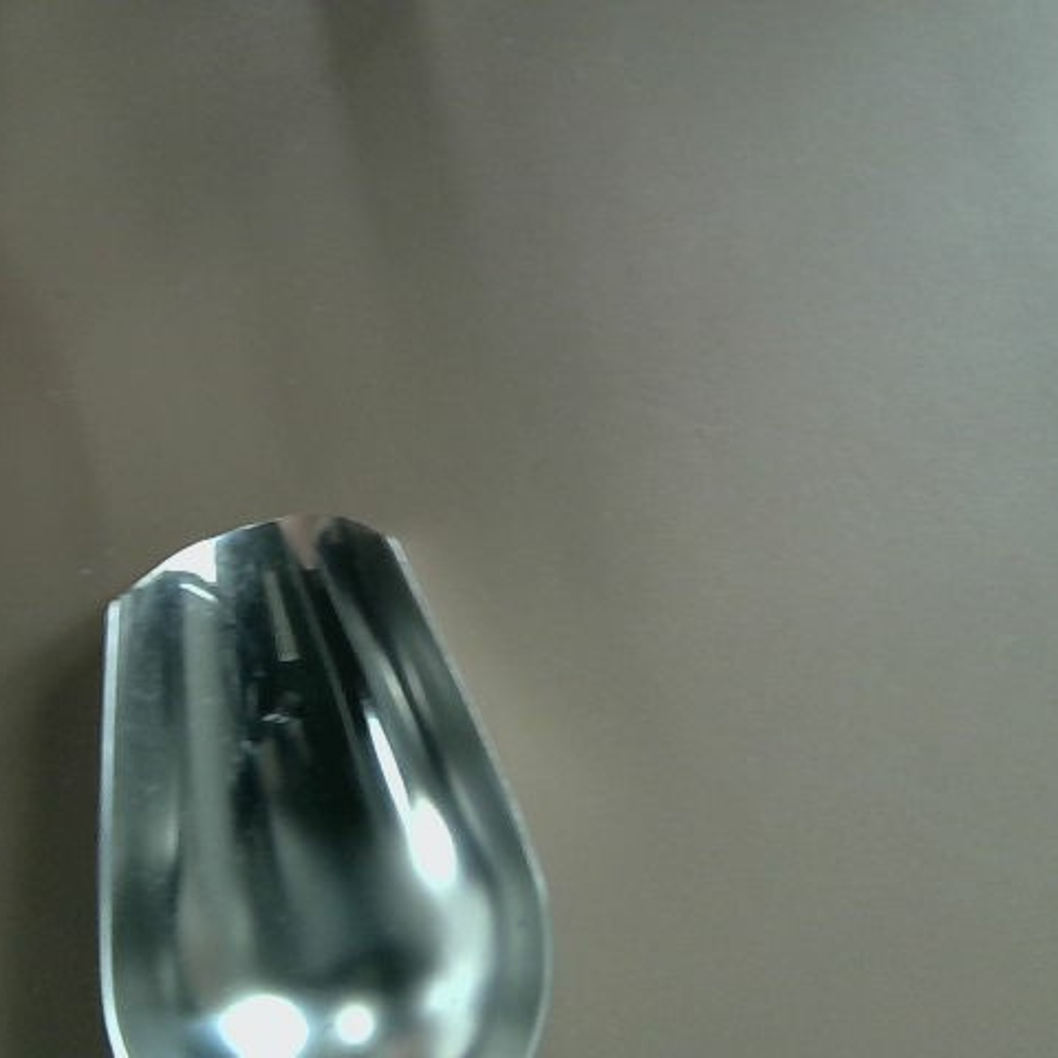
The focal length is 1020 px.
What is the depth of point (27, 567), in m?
0.27
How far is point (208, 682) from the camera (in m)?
0.25
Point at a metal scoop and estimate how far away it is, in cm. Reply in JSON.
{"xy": [320, 891], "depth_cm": 24.2}
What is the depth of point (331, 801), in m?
0.25
